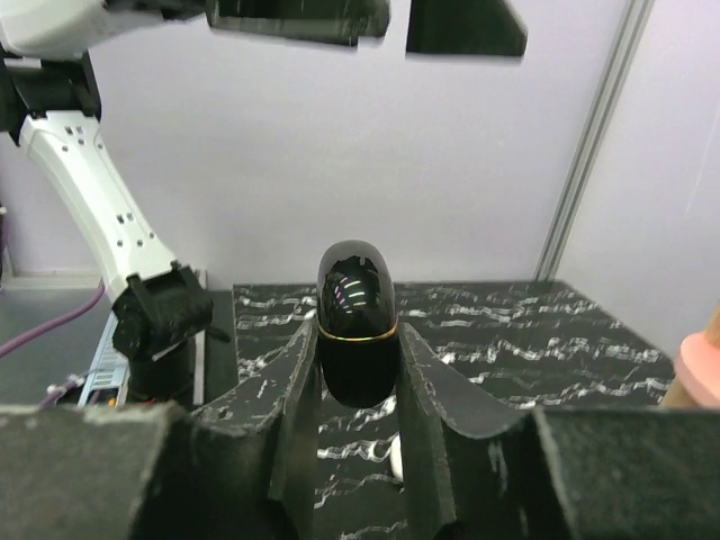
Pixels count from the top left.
For this image, is the camera closer to the point at <545, 259> or not, when compared with the point at <288, 282>?
=> no
Distance of the point at <221, 165> from the lens in cm?
=> 71.3 cm
Tell me the distance from the viewpoint to the point at <240, 522>. I need it in cm.
=> 5.8 cm
Of the point at <245, 145> and the point at <397, 513>, which lies nearer to the camera?
=> the point at <397, 513>
Please tell me the depth of the point at <37, 208> as seen from the camera. I need it in cm.
=> 66.8 cm
